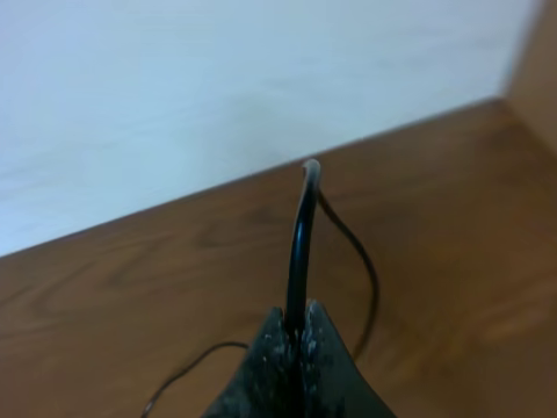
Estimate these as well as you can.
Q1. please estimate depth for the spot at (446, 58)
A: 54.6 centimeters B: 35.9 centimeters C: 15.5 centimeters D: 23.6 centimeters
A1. A

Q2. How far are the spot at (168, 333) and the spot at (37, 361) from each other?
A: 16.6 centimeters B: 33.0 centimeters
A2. A

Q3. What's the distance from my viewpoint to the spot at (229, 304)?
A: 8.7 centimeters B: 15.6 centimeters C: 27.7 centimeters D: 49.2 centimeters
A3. D

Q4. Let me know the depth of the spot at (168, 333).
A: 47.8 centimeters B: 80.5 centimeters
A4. A

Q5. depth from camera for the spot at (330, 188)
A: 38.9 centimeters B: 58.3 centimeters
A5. B

